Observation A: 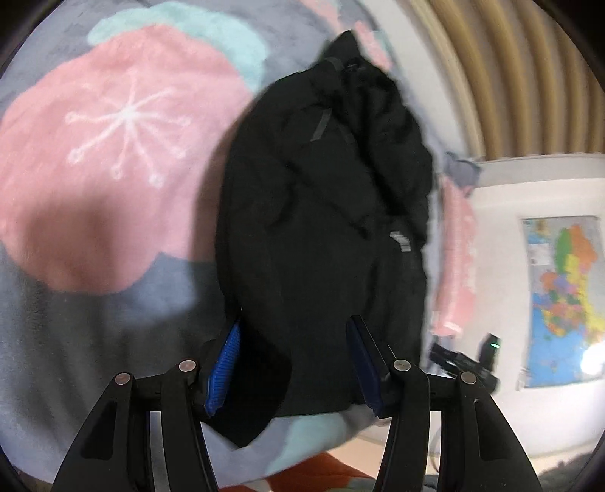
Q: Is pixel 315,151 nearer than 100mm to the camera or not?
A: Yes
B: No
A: B
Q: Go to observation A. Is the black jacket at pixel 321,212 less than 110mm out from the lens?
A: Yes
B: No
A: B
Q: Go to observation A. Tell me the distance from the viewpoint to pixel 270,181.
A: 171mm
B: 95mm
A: A
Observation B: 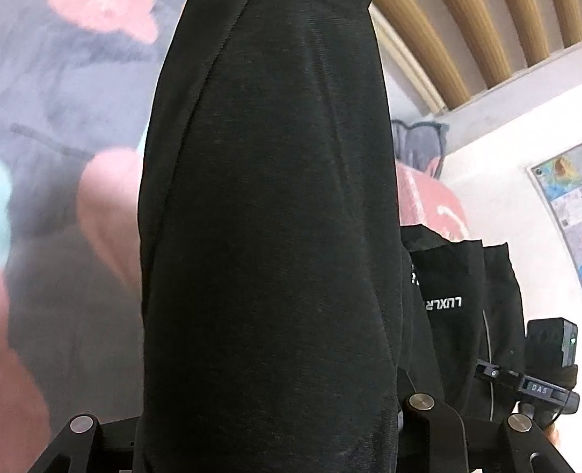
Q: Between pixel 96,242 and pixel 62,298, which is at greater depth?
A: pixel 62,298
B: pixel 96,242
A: B
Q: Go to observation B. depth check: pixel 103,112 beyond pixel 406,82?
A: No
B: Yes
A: A
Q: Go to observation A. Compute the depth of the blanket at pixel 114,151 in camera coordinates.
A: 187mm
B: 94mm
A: B
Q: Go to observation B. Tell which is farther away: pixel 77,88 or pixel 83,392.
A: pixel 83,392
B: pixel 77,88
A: B
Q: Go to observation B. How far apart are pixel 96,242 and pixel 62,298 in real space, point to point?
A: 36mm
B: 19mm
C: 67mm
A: C
